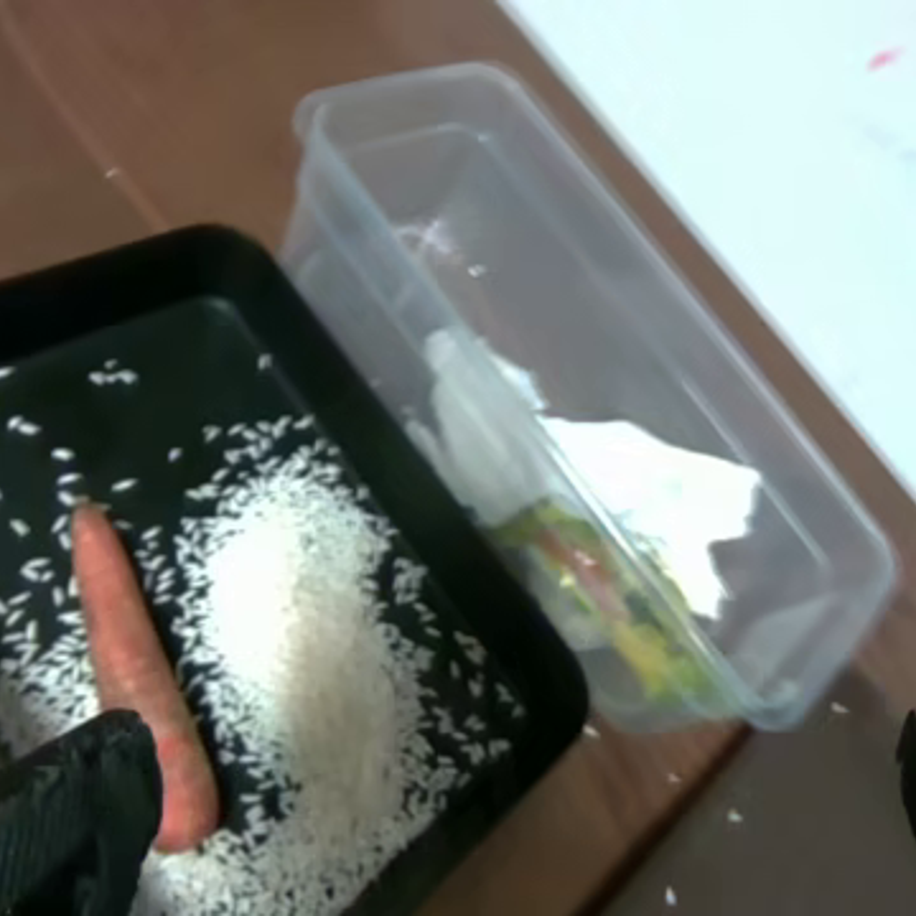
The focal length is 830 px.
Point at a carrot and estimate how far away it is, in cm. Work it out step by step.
Pixel: (138, 685)
Endpoints: (73, 515), (197, 844)
Apparent size = √((197 - 73)² + (844 - 515)²) = 352 px
Physical size ≈ 12.5 cm
Depth = focal length · physical size / apparent size = 830 · 12.5 / 352 = 29.5 cm
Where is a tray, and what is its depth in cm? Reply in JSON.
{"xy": [87, 370], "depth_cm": 34.6}
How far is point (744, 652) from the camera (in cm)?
40.0
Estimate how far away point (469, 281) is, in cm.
47.4
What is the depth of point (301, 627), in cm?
33.6
